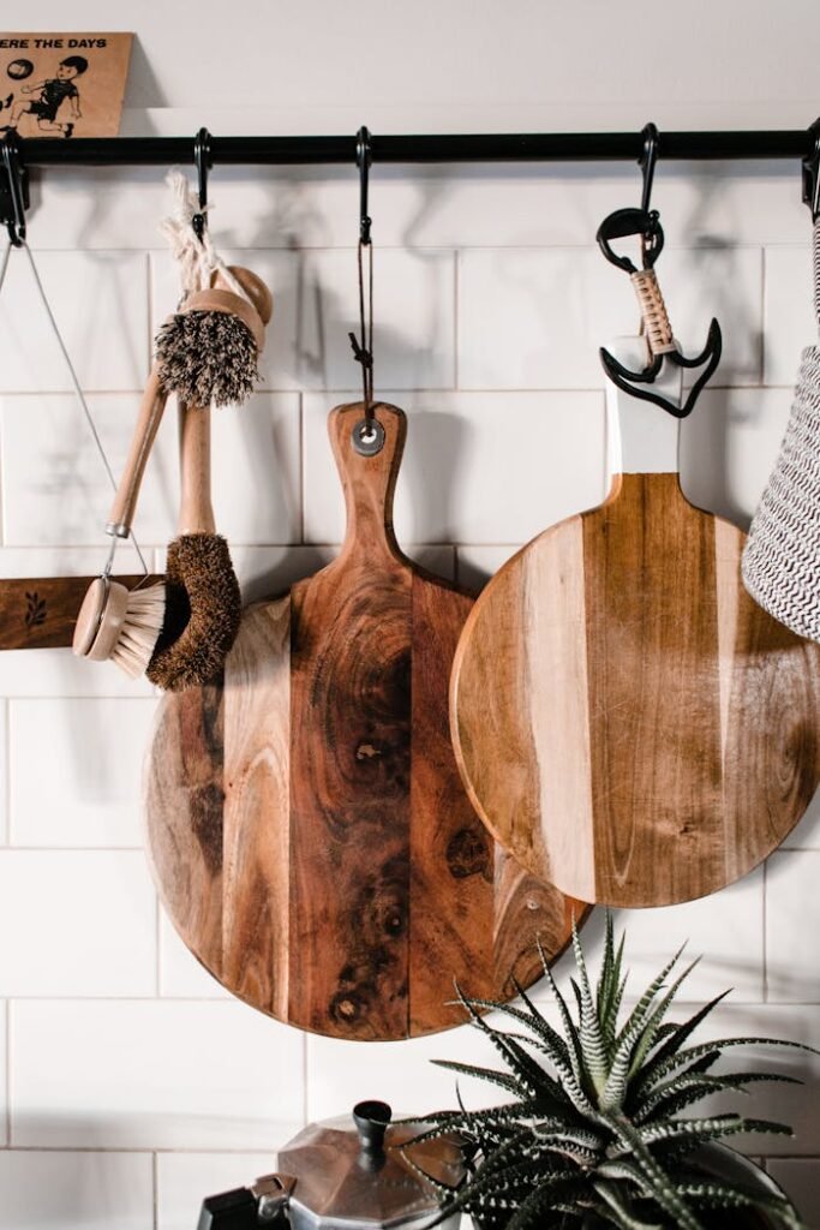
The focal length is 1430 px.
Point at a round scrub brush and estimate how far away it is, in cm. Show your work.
Location: (107, 597)
Opposite edges: (112, 661), (154, 368)
Apparent span = √((154 - 112)² + (661 - 368)²) = 296 px
Actual span ≈ 19.4 cm
Depth = focal length · actual span / apparent span = 1430 · 19.4 / 296 = 93.7 cm
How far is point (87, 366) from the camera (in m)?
1.043
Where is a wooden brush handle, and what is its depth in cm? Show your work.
Location: (137, 458)
Opposite edges: (117, 536), (155, 364)
Apparent span = √((155 - 117)² + (536 - 364)²) = 176 px
Actual span ≈ 11.9 cm
Depth = focal length · actual span / apparent span = 1430 · 11.9 / 176 = 96.7 cm
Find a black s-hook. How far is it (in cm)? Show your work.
Location: (364, 181)
Opposite edges: (363, 126), (364, 243)
Apparent span = √((364 - 363)² + (243 - 126)²) = 117 px
Actual span ≈ 7.8 cm
Depth = focal length · actual span / apparent span = 1430 · 7.8 / 117 = 95.3 cm
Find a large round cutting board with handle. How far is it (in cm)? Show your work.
Location: (340, 798)
Opposite edges: (329, 418), (359, 1033)
Apparent span = √((359 - 329)² + (1033 - 418)²) = 616 px
Actual span ≈ 43.6 cm
Depth = focal length · actual span / apparent span = 1430 · 43.6 / 616 = 101.2 cm
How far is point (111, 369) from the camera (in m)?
1.042
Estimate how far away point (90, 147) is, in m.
0.974
